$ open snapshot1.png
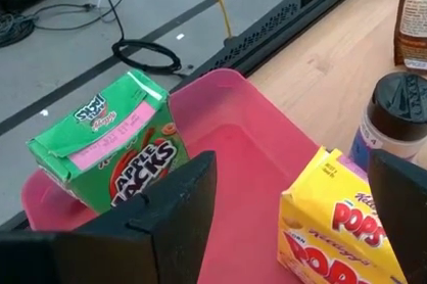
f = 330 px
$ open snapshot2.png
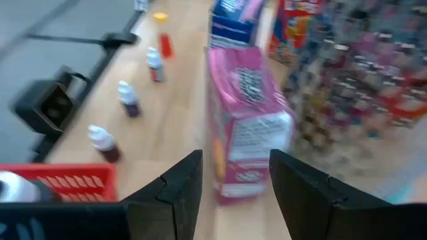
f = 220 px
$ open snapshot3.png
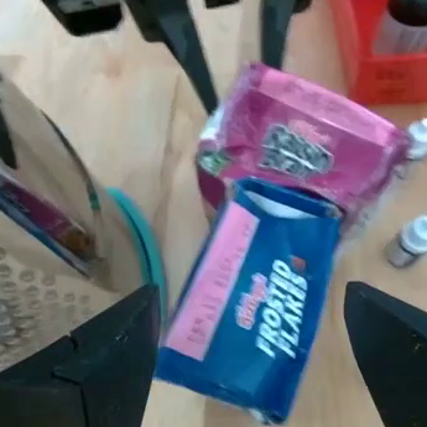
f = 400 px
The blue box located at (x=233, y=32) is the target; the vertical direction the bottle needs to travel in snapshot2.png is up.
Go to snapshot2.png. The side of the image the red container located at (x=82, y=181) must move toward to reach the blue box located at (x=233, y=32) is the right.
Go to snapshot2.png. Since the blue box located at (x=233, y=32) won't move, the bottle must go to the right in the image to meet it.
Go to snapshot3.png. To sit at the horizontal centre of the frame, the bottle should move left.
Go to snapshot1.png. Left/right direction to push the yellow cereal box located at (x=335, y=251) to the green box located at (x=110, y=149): left.
